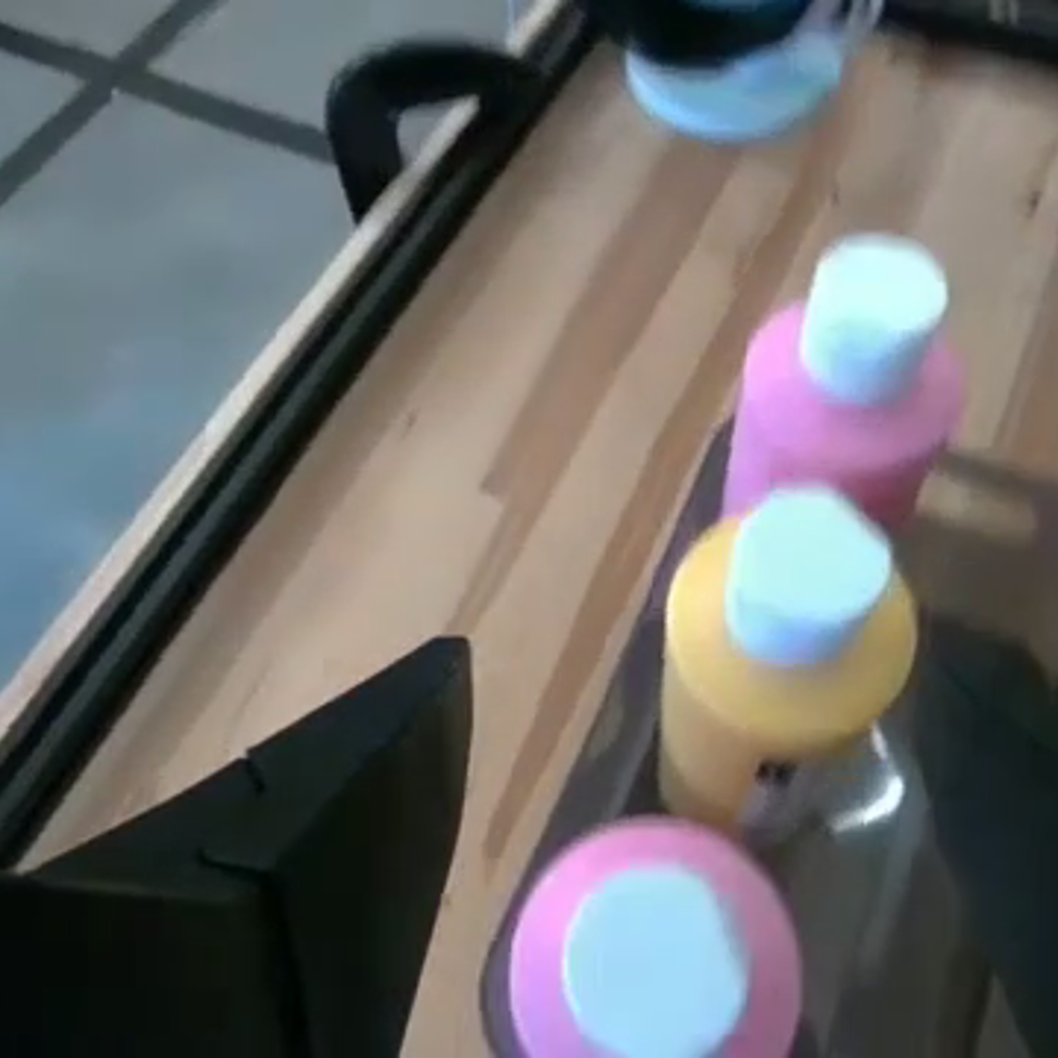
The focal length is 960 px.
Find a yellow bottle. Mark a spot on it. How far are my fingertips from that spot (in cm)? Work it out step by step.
Where the fingertips would meet: pixel (699, 703), depth ≈ 11.0 cm
Yellow bottle: pixel (786, 653), depth ≈ 17.7 cm
Forward = object depth - fingertip depth = 17.7 - 11.0 = 6.7 cm
Right of the fingertips ≈ 2.2 cm
Down from the fingertips ≈ 0.3 cm
Total distance = √(forward² + right² + down²) = √(6.7² + 2.2² + 0.3²) = 7.1 cm
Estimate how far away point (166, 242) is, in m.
1.58
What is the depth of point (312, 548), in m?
0.36
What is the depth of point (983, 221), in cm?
42.6
